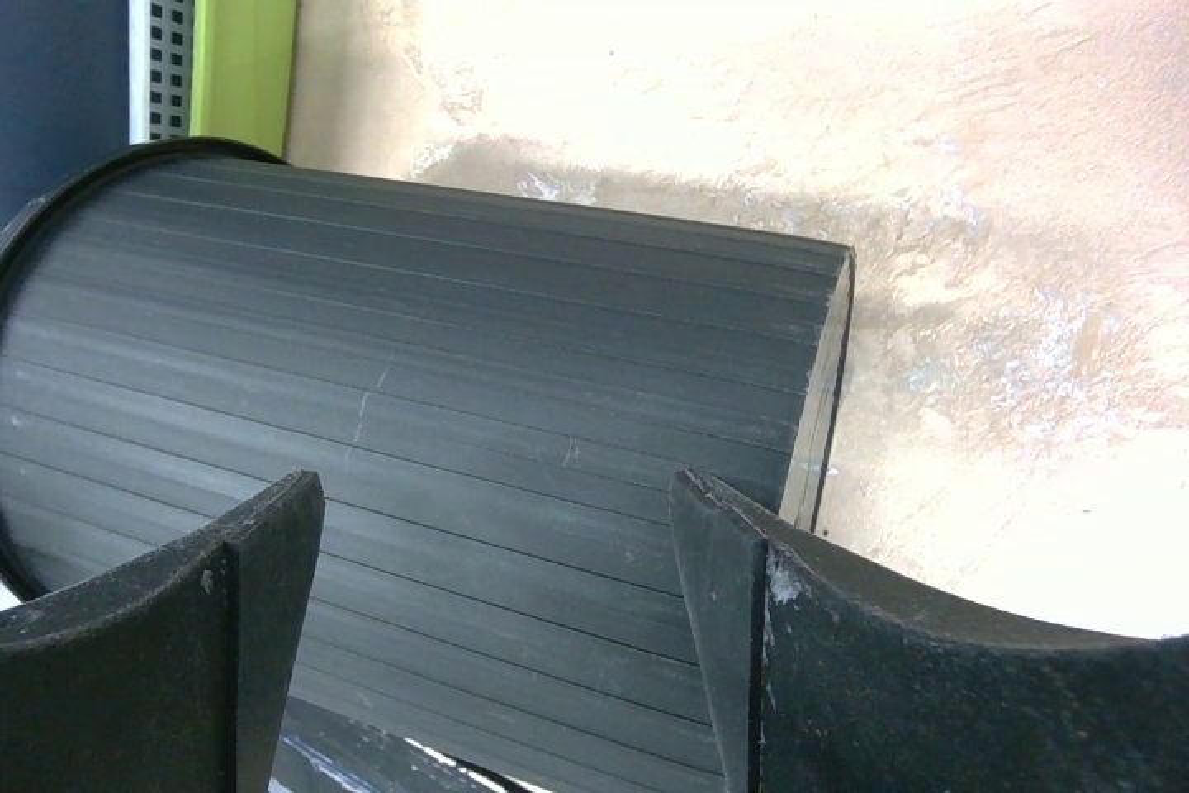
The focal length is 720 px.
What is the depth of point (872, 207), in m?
0.279
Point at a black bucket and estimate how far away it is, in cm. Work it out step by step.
Pixel: (243, 318)
Edge pixels: (335, 709), (422, 187)
Size in pixels = sqrt((422 - 335)**2 + (709 - 187)**2) = 529 px
Actual size ~ 16.2 cm
Depth = focal length * actual size / size in pixels = 720 * 16.2 / 529 = 22.0 cm
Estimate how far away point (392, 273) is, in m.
0.206
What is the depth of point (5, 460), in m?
0.233
